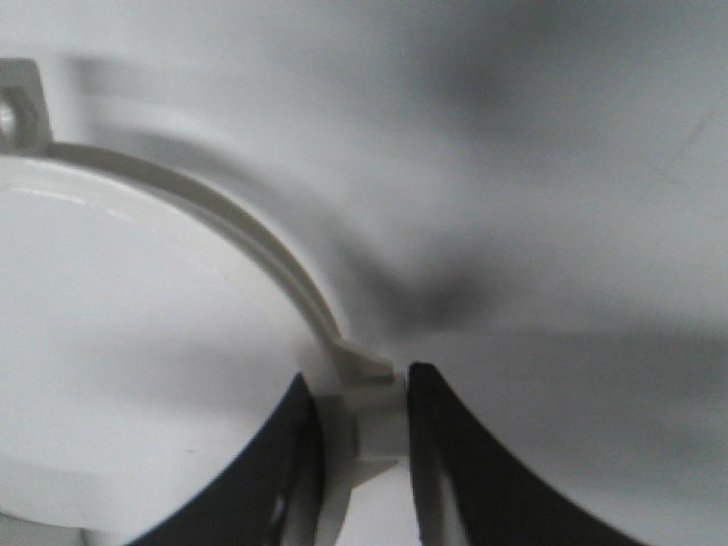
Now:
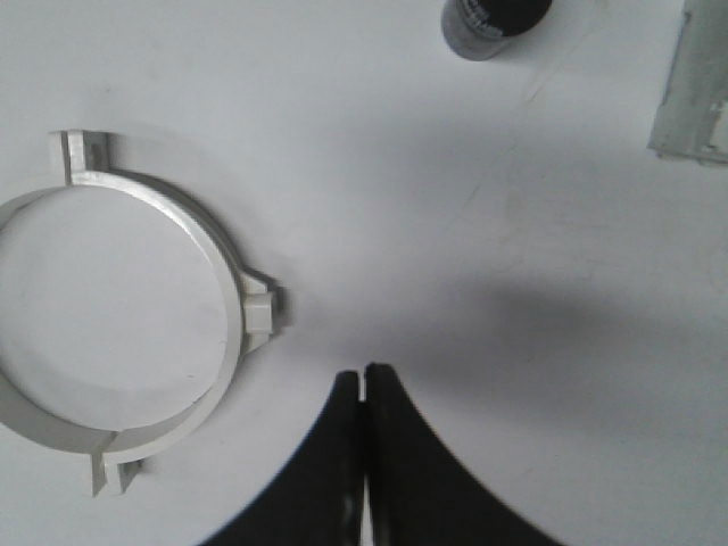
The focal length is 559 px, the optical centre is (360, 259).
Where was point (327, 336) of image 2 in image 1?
hidden
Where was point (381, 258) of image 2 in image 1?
[509, 245]
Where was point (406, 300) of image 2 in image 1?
[551, 316]
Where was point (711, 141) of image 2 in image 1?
out of view
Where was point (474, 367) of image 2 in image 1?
[662, 419]
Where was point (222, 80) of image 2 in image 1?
out of view
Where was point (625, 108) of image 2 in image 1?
out of view
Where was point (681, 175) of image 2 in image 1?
out of view
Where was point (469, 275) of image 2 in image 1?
[671, 270]
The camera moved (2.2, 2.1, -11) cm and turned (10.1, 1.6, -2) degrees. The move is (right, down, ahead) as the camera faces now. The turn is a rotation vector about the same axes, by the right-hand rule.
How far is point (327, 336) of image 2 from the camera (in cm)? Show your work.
In image 1: hidden, so can't triangulate
Estimated depth ≈ 24.5 cm
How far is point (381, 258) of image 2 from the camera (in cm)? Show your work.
In image 1: (509, 245)
Lens distortion: small
Without the rotation = (509, 245) rotated by (-10.1, -1.6, 2) degrees = (493, 349)
Parallax in x = 493 - 381 = 112 px
Pixels from centre = 493 - 360 = 133 px
Depth = (focal length * move right - pixels from centre * move ahead) / parallax = (559 * 2.2 - 133 * (-11)) / 112 = (1229.8 - (-1463)) / 112 = 2692.8 / 112 = 24.0 cm
